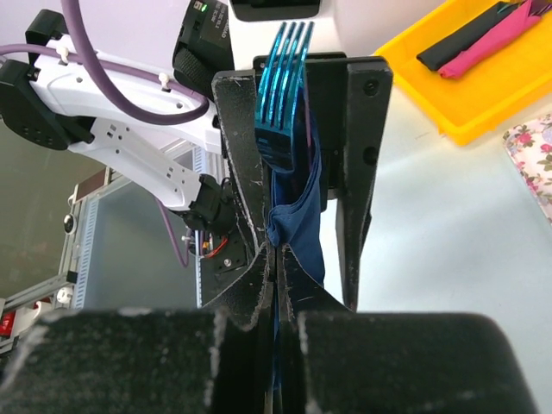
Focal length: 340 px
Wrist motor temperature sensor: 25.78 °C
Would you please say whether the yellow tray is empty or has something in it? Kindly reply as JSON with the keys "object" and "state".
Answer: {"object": "yellow tray", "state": "has something in it"}
ok so the point at (485,303) and the point at (88,258), which one is further away from the camera in this shot
Answer: the point at (88,258)
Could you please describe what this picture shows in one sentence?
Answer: A shiny blue fork wrapped in a dark blue napkin is held in a gripper, with white robot arm parts behind it and a yellow tray and a floral mat on a pale table to the right.
Say the depth of the dark navy paper napkin at (299,226). In millimetres, please.
Answer: 149 mm
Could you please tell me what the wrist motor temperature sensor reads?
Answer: The wrist motor temperature sensor reads 25.78 °C.
What is the distance between the pink-and-white floral mat at (530,142) and the point at (126,358), measured point to point (millimetres)?
Answer: 604 mm
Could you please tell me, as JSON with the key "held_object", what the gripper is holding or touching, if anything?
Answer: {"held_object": "shiny blue fork wrapped in a dark blue napkin"}
